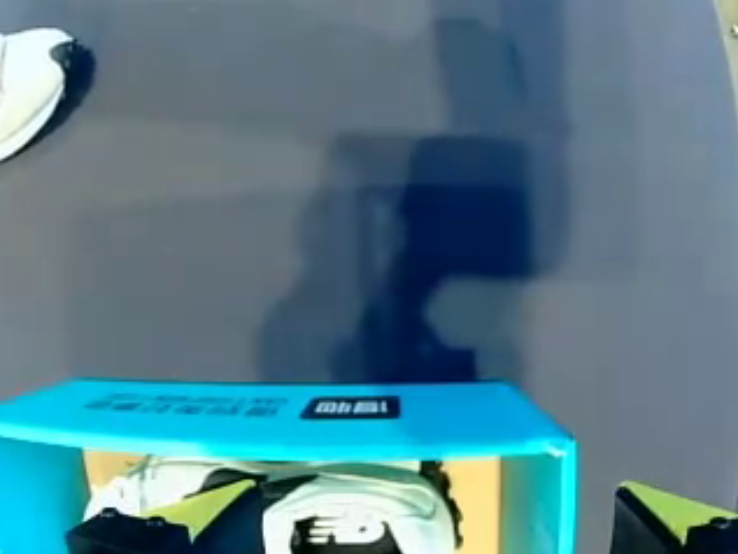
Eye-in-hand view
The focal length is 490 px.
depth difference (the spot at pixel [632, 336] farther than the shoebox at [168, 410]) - 7 cm
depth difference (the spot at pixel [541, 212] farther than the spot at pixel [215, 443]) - 13 cm
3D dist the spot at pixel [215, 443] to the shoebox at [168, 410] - 8 cm
